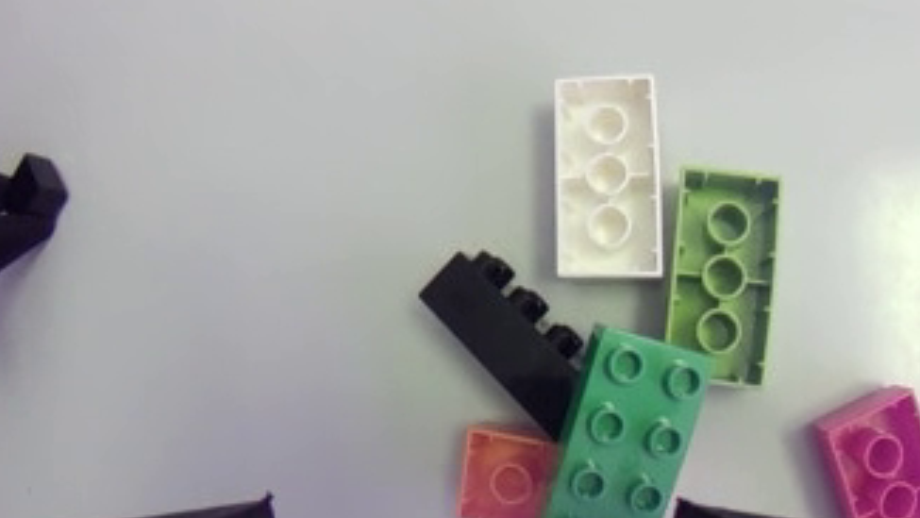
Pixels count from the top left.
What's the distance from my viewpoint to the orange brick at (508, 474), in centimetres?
approximately 19.8 cm
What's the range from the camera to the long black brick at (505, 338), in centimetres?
approximately 18.5 cm
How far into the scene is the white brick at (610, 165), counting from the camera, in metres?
approximately 0.186 m
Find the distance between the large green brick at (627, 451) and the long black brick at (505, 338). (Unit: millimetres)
approximately 49 mm
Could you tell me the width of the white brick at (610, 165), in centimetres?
approximately 3.2 cm
